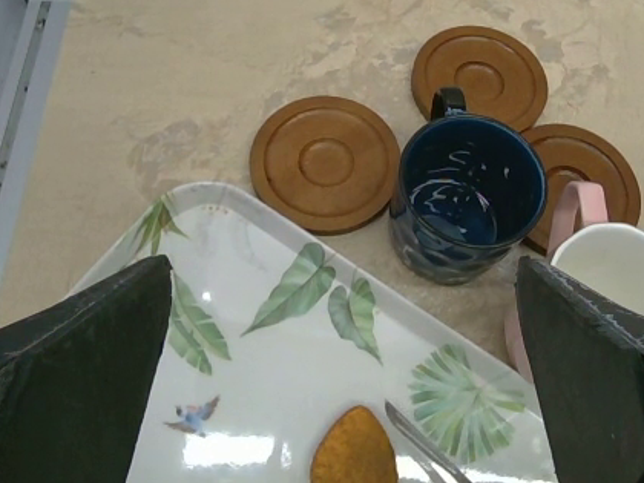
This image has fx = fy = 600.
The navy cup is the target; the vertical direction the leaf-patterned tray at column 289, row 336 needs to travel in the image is up.
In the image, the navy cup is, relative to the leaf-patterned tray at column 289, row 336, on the right.
